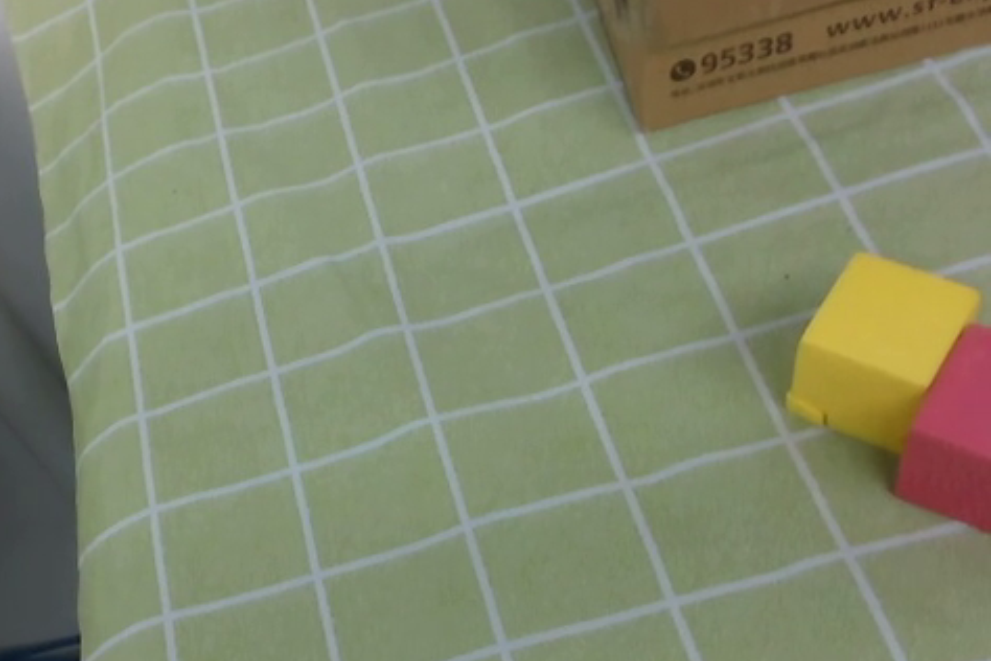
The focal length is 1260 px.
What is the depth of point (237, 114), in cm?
50.1
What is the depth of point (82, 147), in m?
0.528
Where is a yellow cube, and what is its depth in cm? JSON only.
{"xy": [891, 318], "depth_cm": 34.0}
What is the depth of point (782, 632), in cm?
33.8
